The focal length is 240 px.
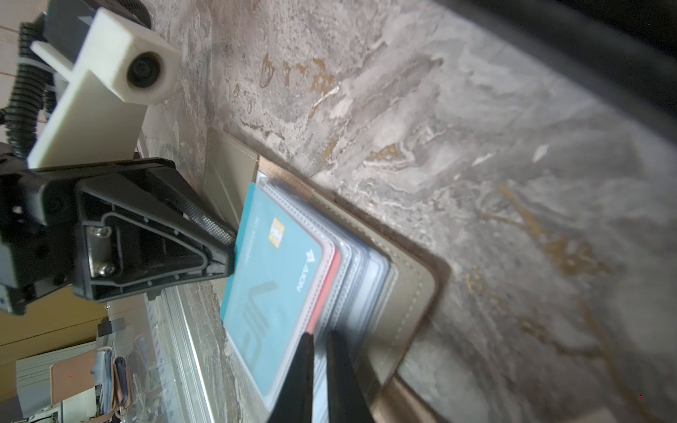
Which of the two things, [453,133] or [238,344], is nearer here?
[453,133]

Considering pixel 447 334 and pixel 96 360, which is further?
pixel 96 360

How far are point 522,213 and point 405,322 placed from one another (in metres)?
0.045

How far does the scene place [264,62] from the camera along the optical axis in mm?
131

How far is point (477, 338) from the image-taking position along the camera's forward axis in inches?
2.88

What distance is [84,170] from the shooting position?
0.118 m

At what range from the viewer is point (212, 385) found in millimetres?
194

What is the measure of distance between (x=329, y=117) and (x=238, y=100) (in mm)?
82

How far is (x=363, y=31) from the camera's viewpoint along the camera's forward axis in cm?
9.1

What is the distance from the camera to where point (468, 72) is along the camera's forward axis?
0.232ft

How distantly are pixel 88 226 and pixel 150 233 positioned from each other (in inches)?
1.25

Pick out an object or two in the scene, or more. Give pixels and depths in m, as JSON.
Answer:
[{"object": "floppy card holder", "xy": [405, 294], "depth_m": 0.082}]

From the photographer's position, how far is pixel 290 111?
11.9cm

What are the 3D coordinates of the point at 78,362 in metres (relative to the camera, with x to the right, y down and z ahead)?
(-0.487, 0.265, 0.424)

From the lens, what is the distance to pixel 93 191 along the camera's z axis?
0.107m

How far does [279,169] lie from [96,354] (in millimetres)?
612

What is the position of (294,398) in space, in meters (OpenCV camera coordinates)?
(-0.012, 0.046, 0.064)

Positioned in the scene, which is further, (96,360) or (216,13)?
(96,360)
